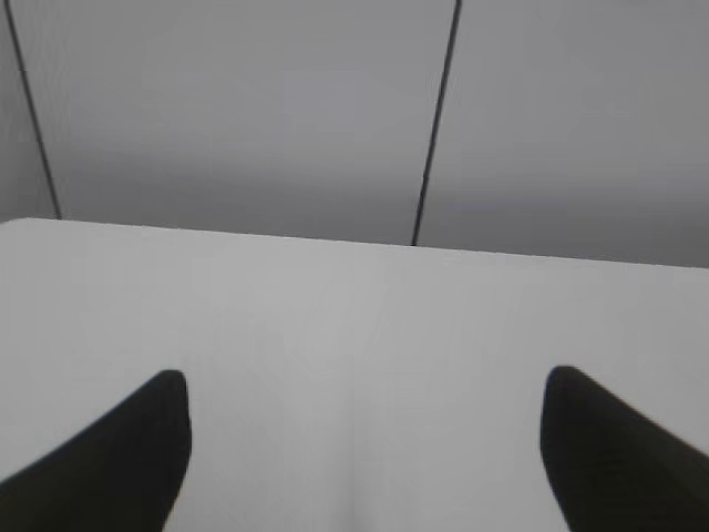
Query: depth of pixel (248, 200)
(Unit: millimetres) Answer in a sentence.
Result: Seen from the camera, pixel (248, 200) lies at a depth of 576 millimeters.
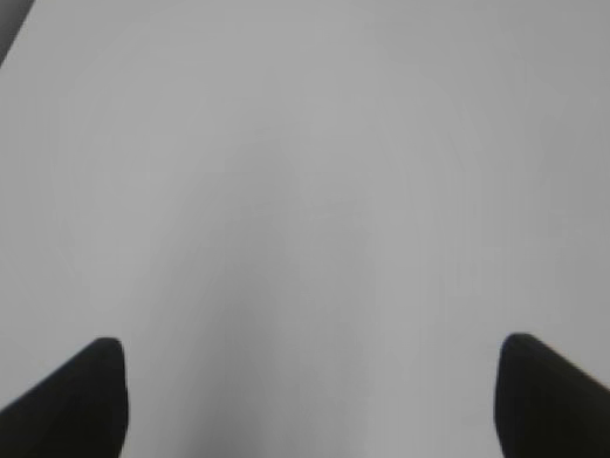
Query: depth of pixel (427, 247)
(Unit: millimetres) Answer in a sentence.
Result: Seen from the camera, pixel (427, 247) lies at a depth of 411 millimeters.
